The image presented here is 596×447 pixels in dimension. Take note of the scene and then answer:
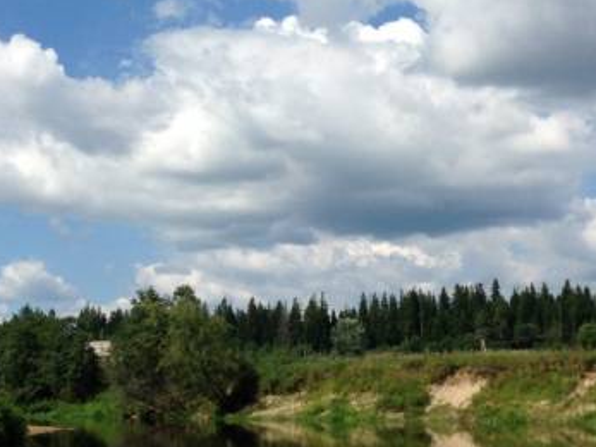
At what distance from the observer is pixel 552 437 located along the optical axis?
56.4 metres

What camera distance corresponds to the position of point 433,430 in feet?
226

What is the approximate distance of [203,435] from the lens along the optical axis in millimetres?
74935

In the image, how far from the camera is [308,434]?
70685mm

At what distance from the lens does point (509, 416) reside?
7616cm

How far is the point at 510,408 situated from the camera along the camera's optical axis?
3104 inches

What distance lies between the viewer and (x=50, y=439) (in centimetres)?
7330

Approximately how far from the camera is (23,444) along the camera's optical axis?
205 ft

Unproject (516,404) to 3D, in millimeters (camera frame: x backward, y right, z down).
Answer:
(-79316, 16797, 13954)

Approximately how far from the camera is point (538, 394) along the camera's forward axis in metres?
79.3
